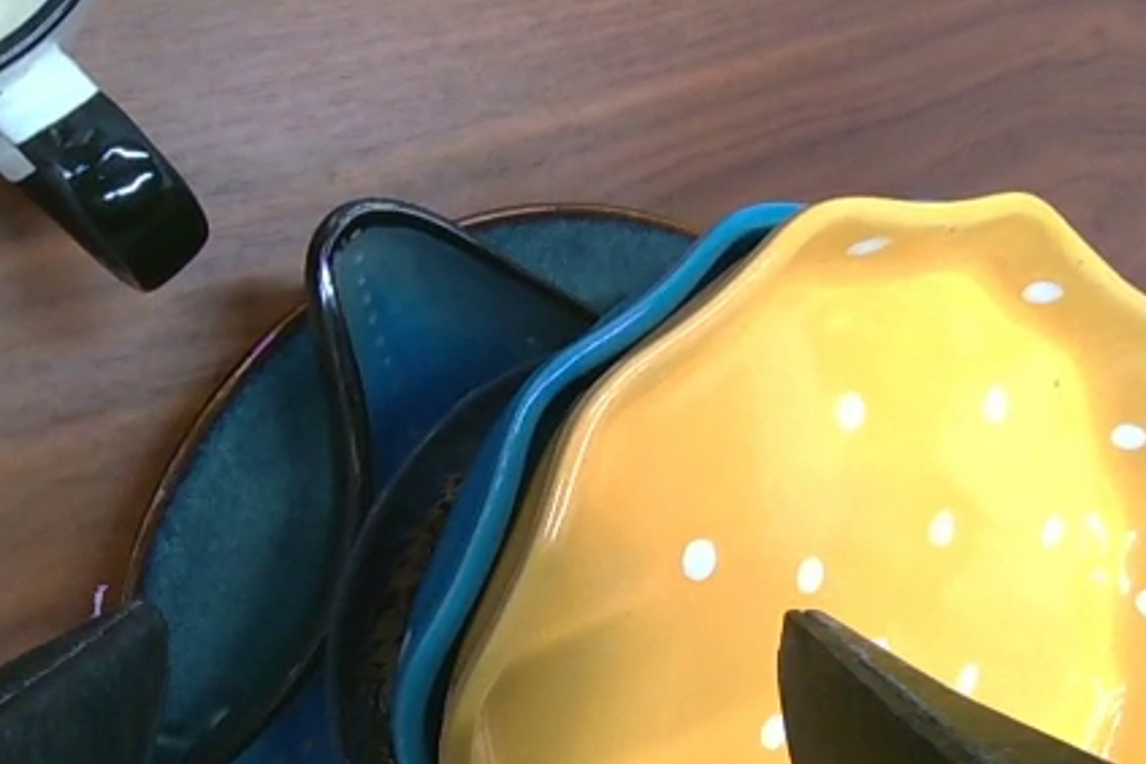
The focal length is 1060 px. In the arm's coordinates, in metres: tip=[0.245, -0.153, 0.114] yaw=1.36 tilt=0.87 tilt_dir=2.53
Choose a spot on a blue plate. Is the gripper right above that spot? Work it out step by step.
Blue plate: at (459, 608)
Going straight down, the gripper lands at: (419, 600)
Offset right in the picture: about 0.003 m
Offset up in the picture: about 0.001 m
Picture right, in the arm's axes = (cos(yaw), sin(yaw)) = (cos(1.36), sin(1.36)) = (0.209, 0.978)
Picture up, in the arm's axes = (-sin(yaw), cos(yaw)) = (-0.978, 0.209)
Move = offset right * picture right + offset up * picture up = 0.003 * (0.209, 0.978) + 0.001 * (-0.978, 0.209) = (0.000, 0.003) m
Target = tip + move = (0.245, -0.153) + (0.000, 0.003) = (0.245, -0.150) m
Distance to move = sqrt(0.000^2 + 0.003^2) = 0.003 m
Lined up (within 0.02 m)? 0.003 < 0.02, so yes
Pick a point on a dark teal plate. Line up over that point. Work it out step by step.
Dark teal plate: at (226, 581)
Going straight down, the gripper lands at: (419, 600)
Offset right in the picture: about -0.019 m
Offset up in the picture: about -0.006 m
Picture right, in the arm's axes = (cos(yaw), sin(yaw)) = (cos(1.36), sin(1.36)) = (0.209, 0.978)
Picture up, in the arm's axes = (-sin(yaw), cos(yaw)) = (-0.978, 0.209)
Move = offset right * picture right + offset up * picture up = -0.019 * (0.209, 0.978) + (-0.006) * (-0.978, 0.209) = (0.002, -0.020) m
Target = tip + move = (0.245, -0.153) + (0.002, -0.020) = (0.247, -0.173) m
Distance to move = sqrt(0.002^2 + (-0.020)^2) = 0.02010 m
Lined up already (within 0.02 m)? 0.02010 >= 0.02, so no
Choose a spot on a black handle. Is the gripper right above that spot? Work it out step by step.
Black handle: at (115, 188)
Going straight down, the gripper lands at: (419, 600)
Offset right in the picture: about -0.044 m
Offset up in the picture: about 0.062 m
Picture right, in the arm's axes = (cos(yaw), sin(yaw)) = (cos(1.36), sin(1.36)) = (0.209, 0.978)
Picture up, in the arm's axes = (-sin(yaw), cos(yaw)) = (-0.978, 0.209)
Move = offset right * picture right + offset up * picture up = -0.044 * (0.209, 0.978) + 0.062 * (-0.978, 0.209) = (-0.070, -0.030) m
Target = tip + move = (0.245, -0.153) + (-0.070, -0.030) = (0.175, -0.183) m
Distance to move = sqrt((-0.070)^2 + (-0.030)^2) = 0.076 m
Lined up (within 0.02 m)? 0.076 >= 0.02, so no
